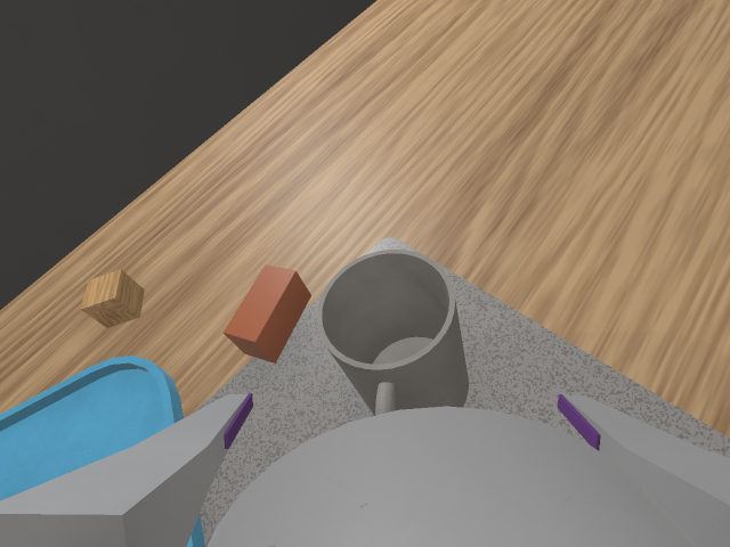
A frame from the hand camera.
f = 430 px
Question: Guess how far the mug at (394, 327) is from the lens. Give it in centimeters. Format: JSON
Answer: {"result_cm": 32.7}

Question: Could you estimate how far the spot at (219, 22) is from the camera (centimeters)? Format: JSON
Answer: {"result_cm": 60.8}

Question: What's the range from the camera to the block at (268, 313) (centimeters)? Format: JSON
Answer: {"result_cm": 34.7}

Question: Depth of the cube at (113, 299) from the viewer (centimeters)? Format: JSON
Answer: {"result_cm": 41.0}

